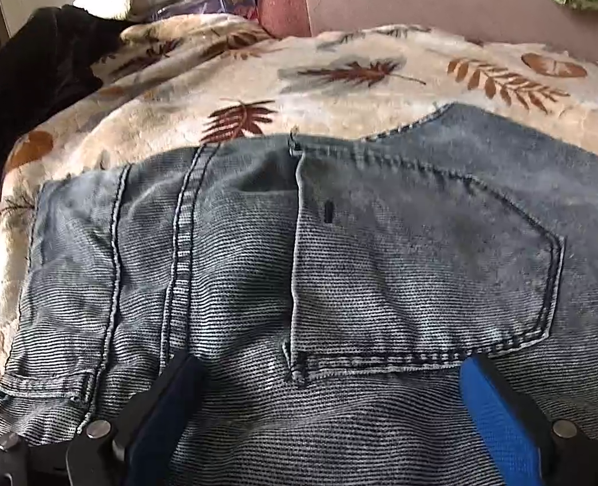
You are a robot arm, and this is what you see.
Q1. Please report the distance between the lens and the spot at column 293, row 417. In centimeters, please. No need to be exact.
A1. 9cm

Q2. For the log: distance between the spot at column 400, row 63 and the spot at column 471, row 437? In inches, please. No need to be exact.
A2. 15in

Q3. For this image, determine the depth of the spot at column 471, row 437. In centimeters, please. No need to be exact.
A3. 8cm

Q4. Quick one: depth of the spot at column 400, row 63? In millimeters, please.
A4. 360mm

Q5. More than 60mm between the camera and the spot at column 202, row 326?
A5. yes

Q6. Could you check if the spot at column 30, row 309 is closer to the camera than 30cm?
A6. yes

